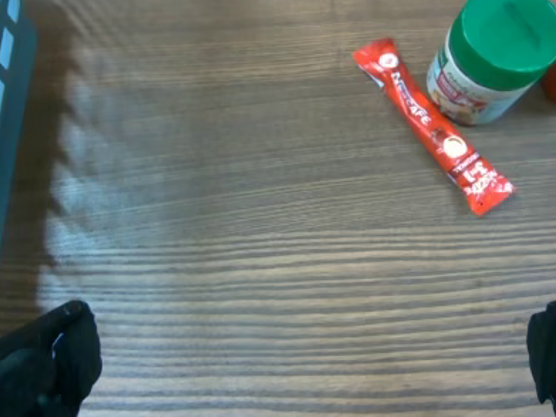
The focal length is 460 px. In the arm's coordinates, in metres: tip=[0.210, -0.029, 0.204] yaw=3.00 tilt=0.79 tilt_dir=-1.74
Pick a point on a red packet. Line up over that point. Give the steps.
Red packet: at (485, 187)
Where the gripper would land: (307, 323)
Offset right in the picture ~ 0.123 m
Offset up in the picture ~ 0.092 m
Picture right, in the arm's axes = (cos(yaw), sin(yaw)) = (cos(3.00), sin(3.00)) = (-0.990, 0.141)
Picture up, in the arm's axes = (-sin(yaw), cos(yaw)) = (-0.141, -0.990)
Move = offset right * picture right + offset up * picture up = 0.123 * (-0.990, 0.141) + 0.092 * (-0.141, -0.990) = (-0.135, -0.074) m
Goal = tip + move = (0.210, -0.029) + (-0.135, -0.074) = (0.075, -0.103) m
Length of the move = sqrt((-0.135)**2 + (-0.074)**2) = 0.154 m
Lined up to begin with (within 0.02 m)? 0.154 >= 0.02, so no
